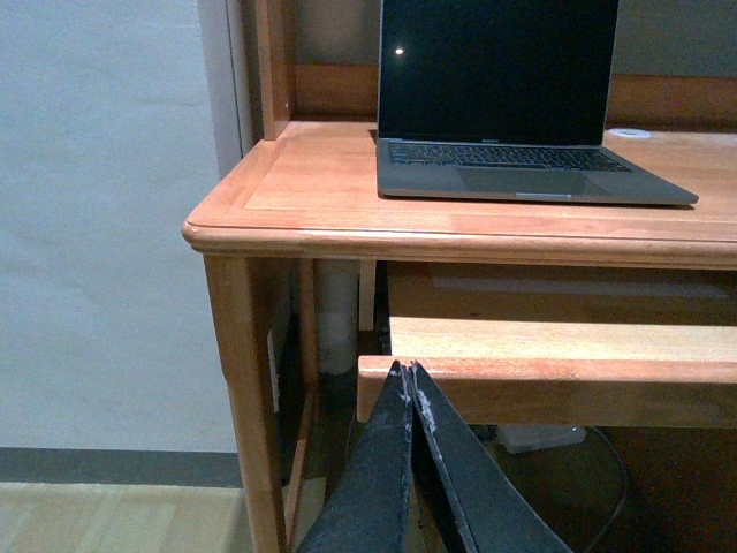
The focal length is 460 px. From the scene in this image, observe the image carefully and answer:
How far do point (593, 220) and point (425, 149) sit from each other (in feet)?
0.781

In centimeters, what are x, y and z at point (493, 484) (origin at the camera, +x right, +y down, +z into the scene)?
(1.8, 2.9, 6.6)

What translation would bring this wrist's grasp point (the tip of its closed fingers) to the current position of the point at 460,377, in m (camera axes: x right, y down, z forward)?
(0.053, 0.042, 0.207)

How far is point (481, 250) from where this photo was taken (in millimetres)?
365

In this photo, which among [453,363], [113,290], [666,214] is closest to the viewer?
[453,363]

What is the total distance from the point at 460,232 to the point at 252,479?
36.9 centimetres

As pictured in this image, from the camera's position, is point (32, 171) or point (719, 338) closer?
point (719, 338)

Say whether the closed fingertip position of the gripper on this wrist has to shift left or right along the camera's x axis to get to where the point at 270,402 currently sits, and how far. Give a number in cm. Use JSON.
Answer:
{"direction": "left", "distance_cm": 11.4}

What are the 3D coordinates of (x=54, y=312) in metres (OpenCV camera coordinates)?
(-0.510, 0.048, 0.742)

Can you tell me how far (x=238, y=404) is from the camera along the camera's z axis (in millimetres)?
462

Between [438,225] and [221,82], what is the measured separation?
0.404 metres

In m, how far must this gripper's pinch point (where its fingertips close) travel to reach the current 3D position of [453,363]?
0.222

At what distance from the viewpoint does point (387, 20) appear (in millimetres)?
581

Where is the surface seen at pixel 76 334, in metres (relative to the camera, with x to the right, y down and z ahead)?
(-0.488, 0.086, 0.764)

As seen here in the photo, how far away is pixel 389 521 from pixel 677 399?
336mm

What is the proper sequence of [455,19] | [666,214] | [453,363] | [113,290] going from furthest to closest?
1. [113,290]
2. [455,19]
3. [666,214]
4. [453,363]

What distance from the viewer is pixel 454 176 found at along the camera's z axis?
472 millimetres

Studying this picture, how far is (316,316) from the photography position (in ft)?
3.448

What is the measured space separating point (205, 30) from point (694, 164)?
2.113ft

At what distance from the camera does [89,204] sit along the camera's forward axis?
65.1cm

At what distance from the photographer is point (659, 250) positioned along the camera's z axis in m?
0.365

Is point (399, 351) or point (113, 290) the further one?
point (113, 290)

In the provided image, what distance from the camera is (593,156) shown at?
571 millimetres

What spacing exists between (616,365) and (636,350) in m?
0.064

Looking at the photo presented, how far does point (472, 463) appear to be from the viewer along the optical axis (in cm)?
7.0

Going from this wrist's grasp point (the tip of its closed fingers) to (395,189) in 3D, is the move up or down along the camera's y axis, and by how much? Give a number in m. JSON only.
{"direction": "up", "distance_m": 0.108}

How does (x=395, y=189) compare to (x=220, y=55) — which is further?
(x=220, y=55)
